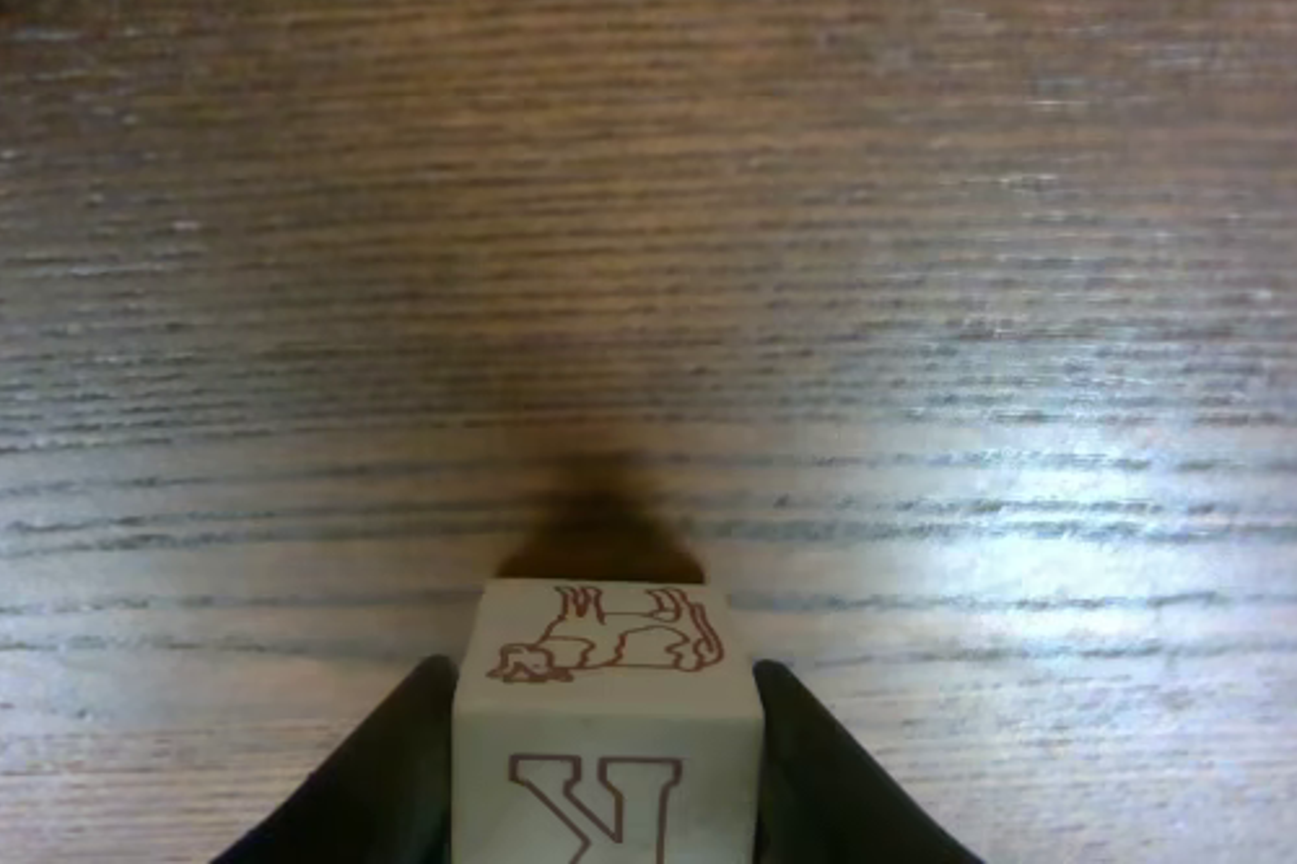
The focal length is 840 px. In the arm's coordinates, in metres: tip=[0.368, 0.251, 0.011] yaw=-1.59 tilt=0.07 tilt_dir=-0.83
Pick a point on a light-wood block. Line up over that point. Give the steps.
Light-wood block: at (608, 761)
Spot straight below the gripper: (597, 703)
Offset right in the picture: about 0.000 m
Offset up in the picture: about 0.007 m, ignoring height (the point only appears below the landing spot because of the viewpoint)
Picture right, in the arm's axes = (cos(yaw), sin(yaw)) = (cos(-1.59), sin(-1.59)) = (-0.019, -1.000)
Picture up, in the arm's axes = (-sin(yaw), cos(yaw)) = (1.000, -0.019)
Move = offset right * picture right + offset up * picture up = 0.000 * (-0.019, -1.000) + 0.007 * (1.000, -0.019) = (0.007, 0.000) m
New position = tip + move = (0.368, 0.251) + (0.007, 0.000) = (0.375, 0.251) m
Distance to move = sqrt(0.007^2 + 0.000^2) = 0.007 m
Lined up before moving (within 0.02 m)? 0.007 < 0.02, so yes
